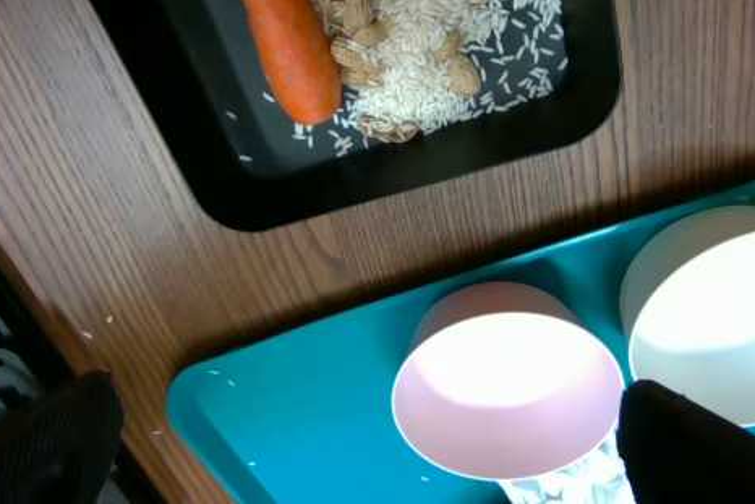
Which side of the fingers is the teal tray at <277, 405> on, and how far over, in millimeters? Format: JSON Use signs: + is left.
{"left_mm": 62}
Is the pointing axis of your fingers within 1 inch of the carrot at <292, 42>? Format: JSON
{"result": false}
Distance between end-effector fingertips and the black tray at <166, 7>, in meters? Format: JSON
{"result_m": 0.208}
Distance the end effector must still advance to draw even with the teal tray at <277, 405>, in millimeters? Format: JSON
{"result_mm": 186}
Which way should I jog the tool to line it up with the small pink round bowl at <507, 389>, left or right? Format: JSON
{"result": "right"}
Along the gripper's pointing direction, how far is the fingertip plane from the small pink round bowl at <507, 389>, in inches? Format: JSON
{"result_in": 6.8}
